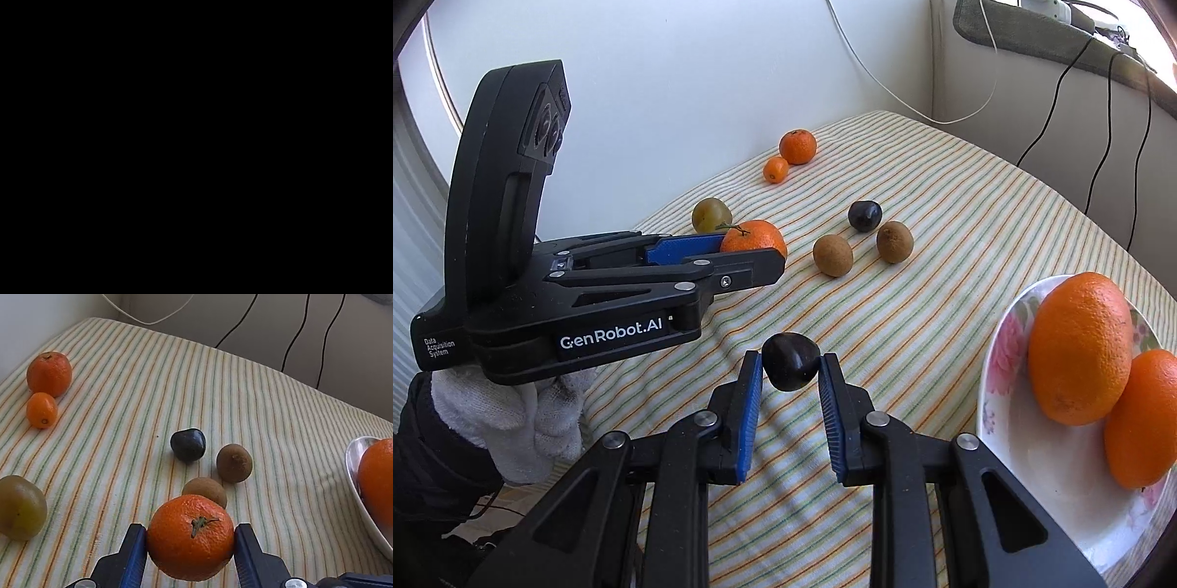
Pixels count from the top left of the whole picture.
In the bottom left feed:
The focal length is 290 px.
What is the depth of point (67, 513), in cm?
15.1
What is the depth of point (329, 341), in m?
0.459
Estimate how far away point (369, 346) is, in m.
0.449
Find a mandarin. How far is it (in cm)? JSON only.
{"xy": [190, 538], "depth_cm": 10.4}
